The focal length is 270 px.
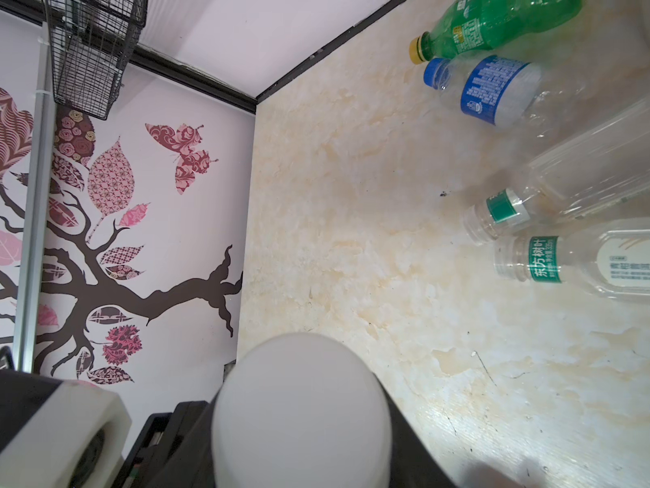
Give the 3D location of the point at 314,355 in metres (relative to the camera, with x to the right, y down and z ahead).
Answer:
(-0.004, 0.030, 0.080)

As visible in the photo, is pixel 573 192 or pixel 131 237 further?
pixel 131 237

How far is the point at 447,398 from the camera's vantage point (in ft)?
1.160

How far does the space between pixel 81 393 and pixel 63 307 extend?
2.126 feet

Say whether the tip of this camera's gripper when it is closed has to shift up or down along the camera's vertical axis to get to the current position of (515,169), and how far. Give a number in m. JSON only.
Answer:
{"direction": "up", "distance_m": 0.122}

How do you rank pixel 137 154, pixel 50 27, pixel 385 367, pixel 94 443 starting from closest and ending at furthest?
pixel 94 443, pixel 385 367, pixel 50 27, pixel 137 154

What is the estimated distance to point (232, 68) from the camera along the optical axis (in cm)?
65.9

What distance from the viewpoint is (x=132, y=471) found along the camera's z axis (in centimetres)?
13.5

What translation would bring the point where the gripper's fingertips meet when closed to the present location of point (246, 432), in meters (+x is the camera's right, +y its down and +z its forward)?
(-0.009, -0.004, -0.030)

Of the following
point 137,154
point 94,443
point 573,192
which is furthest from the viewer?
point 137,154

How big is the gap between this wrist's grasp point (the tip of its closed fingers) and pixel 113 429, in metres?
0.078

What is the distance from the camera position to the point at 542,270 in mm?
258

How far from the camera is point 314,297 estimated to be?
1.746ft

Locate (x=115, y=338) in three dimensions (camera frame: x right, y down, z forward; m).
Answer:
(-0.490, 0.205, 0.601)

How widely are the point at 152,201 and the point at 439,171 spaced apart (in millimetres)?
638

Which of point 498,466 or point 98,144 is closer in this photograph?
point 498,466

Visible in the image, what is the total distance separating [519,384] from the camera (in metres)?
0.304

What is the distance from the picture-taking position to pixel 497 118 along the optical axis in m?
0.286

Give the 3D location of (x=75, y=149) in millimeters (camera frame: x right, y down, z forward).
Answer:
(-537, -190, 530)

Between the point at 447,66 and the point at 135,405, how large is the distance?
880mm

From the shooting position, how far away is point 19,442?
0.074m

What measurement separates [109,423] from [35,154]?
2.104 ft

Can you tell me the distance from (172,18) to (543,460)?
845 mm

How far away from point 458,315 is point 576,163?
0.604ft

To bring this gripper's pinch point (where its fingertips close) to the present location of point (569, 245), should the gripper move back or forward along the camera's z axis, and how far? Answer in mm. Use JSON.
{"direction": "forward", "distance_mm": 147}

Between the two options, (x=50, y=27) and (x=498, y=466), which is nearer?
(x=498, y=466)

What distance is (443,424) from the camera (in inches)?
13.94
